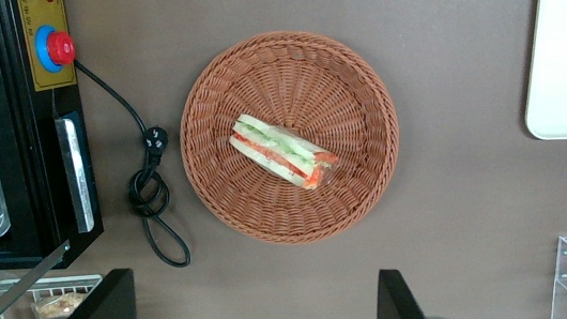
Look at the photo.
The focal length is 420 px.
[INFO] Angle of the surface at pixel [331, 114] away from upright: 88 degrees
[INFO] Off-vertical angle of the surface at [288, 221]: 41 degrees
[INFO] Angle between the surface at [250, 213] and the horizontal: 54 degrees
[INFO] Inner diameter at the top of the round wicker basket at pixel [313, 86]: 273 millimetres
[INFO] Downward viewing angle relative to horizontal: 74 degrees
